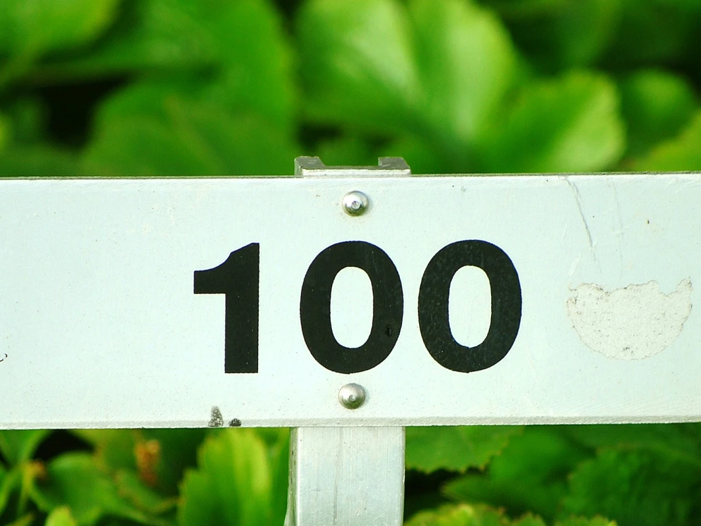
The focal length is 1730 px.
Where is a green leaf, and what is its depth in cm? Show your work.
Location: (447, 82)
Opposite edges: (298, 27), (620, 150)
Size in the image = √((620 − 298)² + (150 − 27)²) = 345 px
Actual size ≈ 5.8 cm
Distance from the camera = focal length × actual size / size in the image = 1730 × 5.8 / 345 = 29.1 cm
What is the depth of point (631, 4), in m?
0.321
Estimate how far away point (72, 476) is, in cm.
23.3
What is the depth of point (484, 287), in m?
0.183
